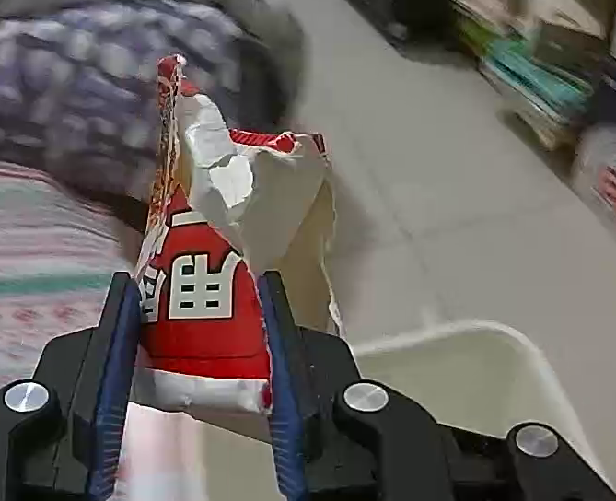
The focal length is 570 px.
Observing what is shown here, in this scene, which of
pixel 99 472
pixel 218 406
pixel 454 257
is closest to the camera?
pixel 99 472

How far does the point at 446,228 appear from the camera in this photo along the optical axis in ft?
2.711

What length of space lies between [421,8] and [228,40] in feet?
2.539

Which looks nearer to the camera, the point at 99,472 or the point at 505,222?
the point at 99,472

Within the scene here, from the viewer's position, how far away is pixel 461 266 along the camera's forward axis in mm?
773

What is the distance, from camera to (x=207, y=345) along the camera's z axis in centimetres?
11.5

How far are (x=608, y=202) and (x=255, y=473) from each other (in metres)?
0.668

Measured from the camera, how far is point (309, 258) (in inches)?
5.27

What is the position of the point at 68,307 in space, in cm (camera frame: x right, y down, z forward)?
(-16.3, 4.3, 36.8)

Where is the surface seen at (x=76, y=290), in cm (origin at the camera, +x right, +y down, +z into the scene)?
(-16.2, 3.2, 38.0)

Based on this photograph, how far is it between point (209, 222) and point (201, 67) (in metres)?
0.440

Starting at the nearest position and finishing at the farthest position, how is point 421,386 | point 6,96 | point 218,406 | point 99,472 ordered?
point 99,472 → point 218,406 → point 421,386 → point 6,96

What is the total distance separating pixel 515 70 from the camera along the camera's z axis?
0.913 meters

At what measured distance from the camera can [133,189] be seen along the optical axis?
21.39 inches

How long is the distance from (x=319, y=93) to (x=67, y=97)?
67.5cm

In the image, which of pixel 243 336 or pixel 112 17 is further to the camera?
pixel 112 17

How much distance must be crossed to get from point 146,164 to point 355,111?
604 millimetres

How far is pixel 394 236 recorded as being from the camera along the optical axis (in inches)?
32.13

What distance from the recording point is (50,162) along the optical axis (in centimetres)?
51.8

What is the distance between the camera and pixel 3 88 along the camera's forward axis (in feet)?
1.584

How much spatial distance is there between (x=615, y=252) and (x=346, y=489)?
85.5 cm

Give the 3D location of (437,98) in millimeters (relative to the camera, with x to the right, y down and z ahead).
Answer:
(266, -293, 1090)

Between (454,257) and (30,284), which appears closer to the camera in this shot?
(30,284)
